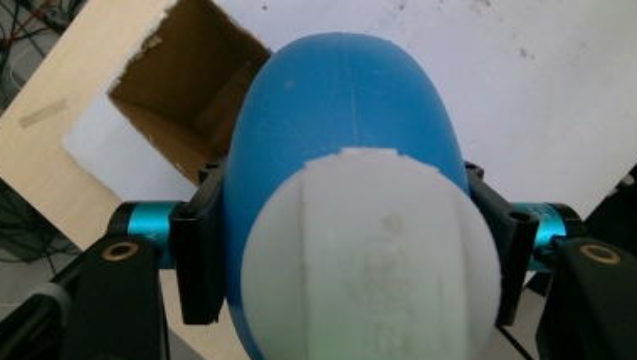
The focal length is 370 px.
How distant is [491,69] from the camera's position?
1.292 feet

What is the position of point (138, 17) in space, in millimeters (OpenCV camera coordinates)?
(-215, -194, 422)

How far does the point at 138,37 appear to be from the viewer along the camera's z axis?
16.66 inches

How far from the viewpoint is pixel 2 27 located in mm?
1119

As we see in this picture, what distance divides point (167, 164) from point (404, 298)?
40.8cm

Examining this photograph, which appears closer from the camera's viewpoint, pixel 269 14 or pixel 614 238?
pixel 269 14

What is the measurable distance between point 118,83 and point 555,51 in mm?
420

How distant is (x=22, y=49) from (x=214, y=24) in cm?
123.7

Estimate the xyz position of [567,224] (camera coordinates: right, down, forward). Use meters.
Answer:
(0.058, 0.010, 0.087)

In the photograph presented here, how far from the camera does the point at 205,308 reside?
0.273ft

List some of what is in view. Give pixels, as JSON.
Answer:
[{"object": "white cap", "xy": [372, 264]}]

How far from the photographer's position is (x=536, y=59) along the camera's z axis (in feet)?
1.285

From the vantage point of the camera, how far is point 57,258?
1129 mm

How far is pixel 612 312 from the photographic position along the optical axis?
5.9 cm

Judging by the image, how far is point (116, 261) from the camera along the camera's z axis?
66 mm

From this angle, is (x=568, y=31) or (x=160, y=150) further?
(x=568, y=31)

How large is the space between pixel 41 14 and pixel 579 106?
4.716 ft

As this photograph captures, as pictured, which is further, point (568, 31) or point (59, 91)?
point (59, 91)
